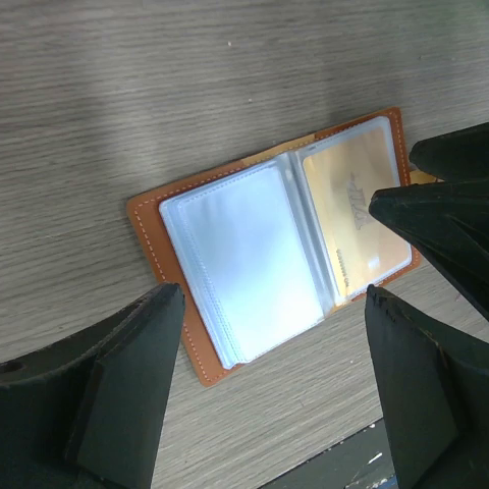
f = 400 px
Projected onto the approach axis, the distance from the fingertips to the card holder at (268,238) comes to 5.2 cm.
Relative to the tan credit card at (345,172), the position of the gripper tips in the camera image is lower.
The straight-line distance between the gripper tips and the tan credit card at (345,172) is 9.6 cm.
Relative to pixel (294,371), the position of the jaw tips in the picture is higher.
